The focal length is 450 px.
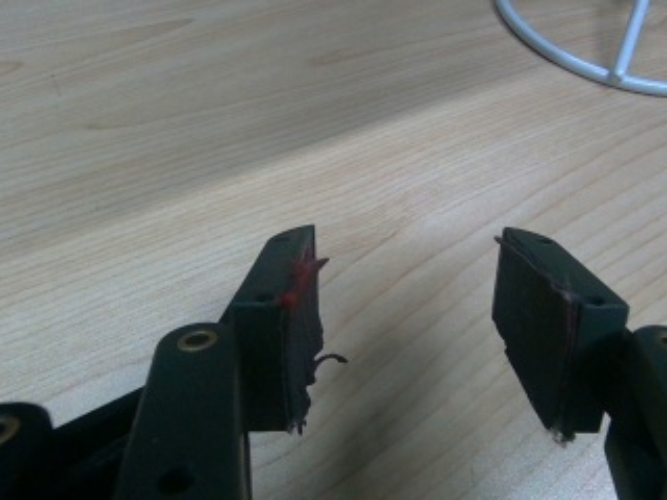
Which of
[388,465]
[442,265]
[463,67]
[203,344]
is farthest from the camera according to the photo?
[463,67]

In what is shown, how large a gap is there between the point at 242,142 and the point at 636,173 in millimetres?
147

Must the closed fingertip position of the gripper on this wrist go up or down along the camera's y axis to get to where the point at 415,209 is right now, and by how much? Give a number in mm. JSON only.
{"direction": "up", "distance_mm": 21}

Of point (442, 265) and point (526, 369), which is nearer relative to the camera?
point (526, 369)

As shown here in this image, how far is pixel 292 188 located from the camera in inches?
6.24

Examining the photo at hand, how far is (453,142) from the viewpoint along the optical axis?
0.169 meters

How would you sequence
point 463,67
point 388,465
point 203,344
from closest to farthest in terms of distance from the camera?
1. point 203,344
2. point 388,465
3. point 463,67

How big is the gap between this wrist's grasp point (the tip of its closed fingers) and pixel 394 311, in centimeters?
2.3

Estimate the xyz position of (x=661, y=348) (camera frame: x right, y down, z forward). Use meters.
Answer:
(0.049, 0.015, 0.063)

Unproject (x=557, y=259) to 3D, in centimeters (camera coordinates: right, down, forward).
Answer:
(4.3, 0.2, 8.3)

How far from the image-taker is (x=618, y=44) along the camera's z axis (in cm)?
20.0

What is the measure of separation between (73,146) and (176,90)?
4.4 cm

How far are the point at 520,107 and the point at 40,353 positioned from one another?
18.5cm

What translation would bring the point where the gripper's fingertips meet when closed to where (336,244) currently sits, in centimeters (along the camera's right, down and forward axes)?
(-1.7, -0.9, 3.3)

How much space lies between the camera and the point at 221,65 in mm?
195

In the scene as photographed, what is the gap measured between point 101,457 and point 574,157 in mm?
171

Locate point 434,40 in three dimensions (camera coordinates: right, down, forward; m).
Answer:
(0.046, -0.096, 0.203)

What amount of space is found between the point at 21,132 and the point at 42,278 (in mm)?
68

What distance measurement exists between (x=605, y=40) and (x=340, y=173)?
0.493 feet

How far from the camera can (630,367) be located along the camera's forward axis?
66 mm

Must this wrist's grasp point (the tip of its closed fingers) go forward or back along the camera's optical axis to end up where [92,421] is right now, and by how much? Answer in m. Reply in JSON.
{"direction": "back", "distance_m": 0.046}

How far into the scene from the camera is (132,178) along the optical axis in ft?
0.532

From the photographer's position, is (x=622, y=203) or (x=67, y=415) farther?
(x=622, y=203)

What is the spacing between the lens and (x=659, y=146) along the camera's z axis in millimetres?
166

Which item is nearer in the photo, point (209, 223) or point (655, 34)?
point (209, 223)

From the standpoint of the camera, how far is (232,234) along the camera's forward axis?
0.488 ft

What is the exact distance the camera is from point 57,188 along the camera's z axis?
0.526 feet
